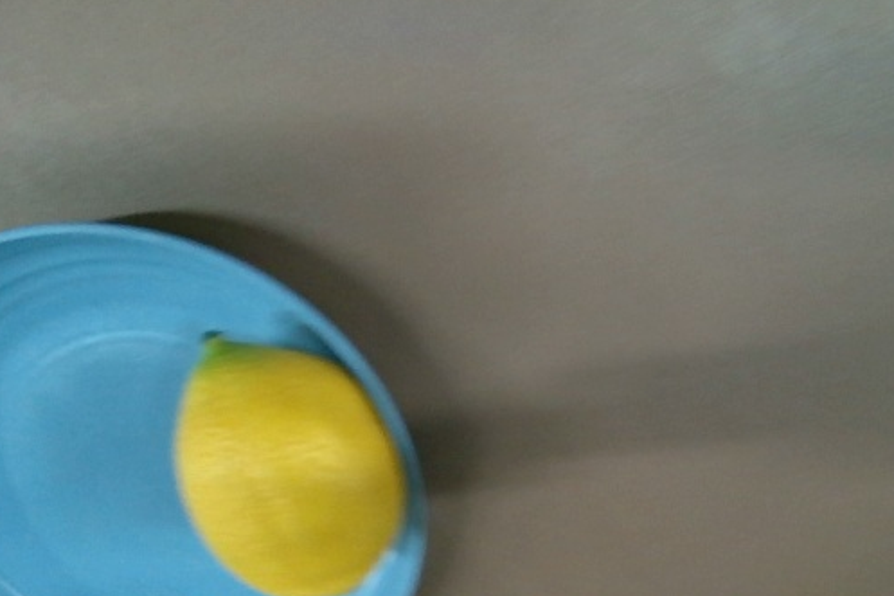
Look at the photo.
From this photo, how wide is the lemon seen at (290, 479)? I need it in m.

About 0.070 metres.

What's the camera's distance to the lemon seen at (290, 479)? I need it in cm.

20.4 centimetres from the camera.

